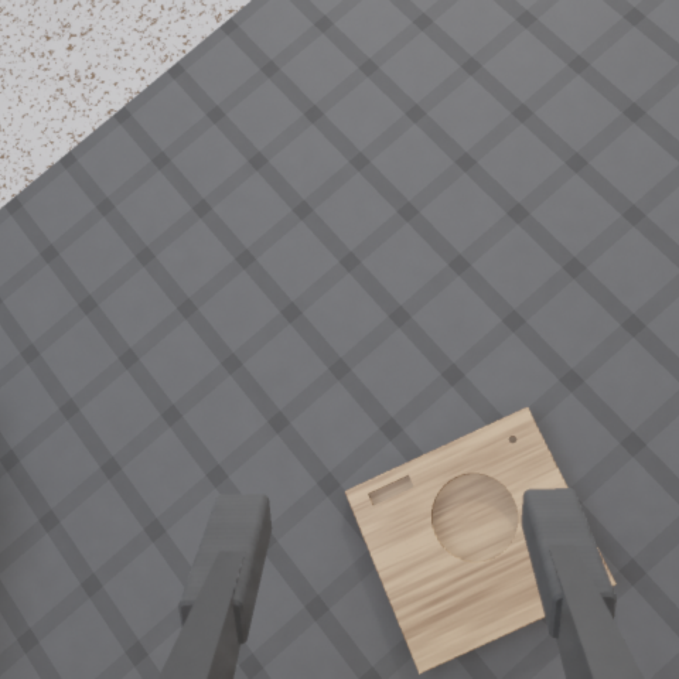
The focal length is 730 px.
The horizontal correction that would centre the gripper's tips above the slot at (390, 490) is 0.038 m.
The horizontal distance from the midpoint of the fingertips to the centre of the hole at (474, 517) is 0.007 m.
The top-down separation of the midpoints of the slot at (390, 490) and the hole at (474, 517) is 0.045 m.
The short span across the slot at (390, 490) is 0.007 m.
